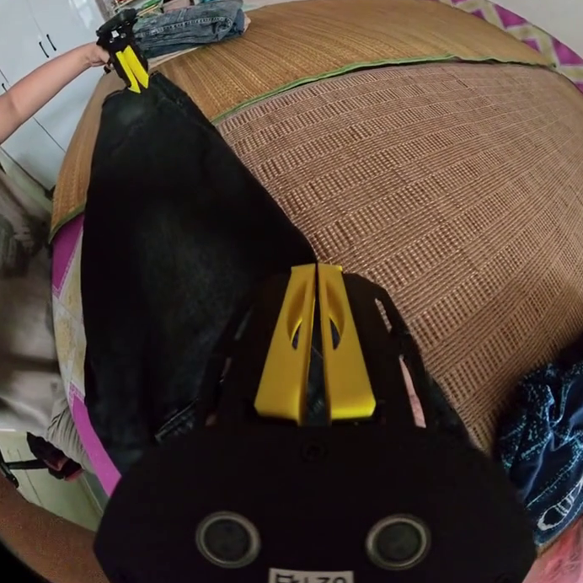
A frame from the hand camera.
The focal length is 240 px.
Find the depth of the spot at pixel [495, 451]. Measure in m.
approximately 0.164 metres
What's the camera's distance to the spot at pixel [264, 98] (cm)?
approximately 35.7 centimetres
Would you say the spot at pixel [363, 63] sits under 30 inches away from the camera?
yes
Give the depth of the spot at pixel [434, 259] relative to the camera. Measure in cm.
approximately 24.4 centimetres
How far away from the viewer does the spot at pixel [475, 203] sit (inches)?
approximately 10.1 inches
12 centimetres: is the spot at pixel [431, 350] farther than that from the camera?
yes
